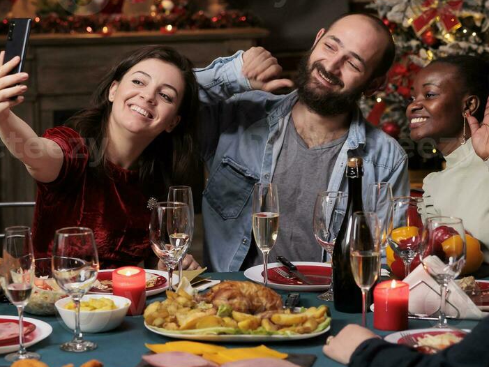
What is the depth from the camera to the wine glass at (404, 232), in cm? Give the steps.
Opposite edges: (407, 196), (401, 277)
Physical span across the line of sight ≈ 16.8 cm
Span in pixels = √((407 − 401)² + (277 − 196)²) = 81 px
Focal length ≈ 960 px
Depth = focal length × physical span ÷ span in pixels = 960 × 16.8 ÷ 81 = 199.1 cm
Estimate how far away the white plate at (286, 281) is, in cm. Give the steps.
Opposite edges: (244, 276), (330, 276)
Physical span across the line of sight ≈ 19.3 cm
Span in pixels = 330 − 244 = 86 px
Depth = focal length × physical span ÷ span in pixels = 960 × 19.3 ÷ 86 = 215.4 cm
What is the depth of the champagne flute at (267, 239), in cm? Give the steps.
Opposite edges: (265, 183), (265, 285)
Physical span across the line of sight ≈ 22.1 cm
Span in pixels = 285 − 183 = 102 px
Depth = focal length × physical span ÷ span in pixels = 960 × 22.1 ÷ 102 = 208.0 cm
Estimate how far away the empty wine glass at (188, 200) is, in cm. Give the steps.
Opposite edges: (177, 185), (190, 268)
Physical span across the line of sight ≈ 18.7 cm
Span in pixels = √((190 − 177)² + (268 − 185)²) = 84 px
Depth = focal length × physical span ÷ span in pixels = 960 × 18.7 ÷ 84 = 213.7 cm
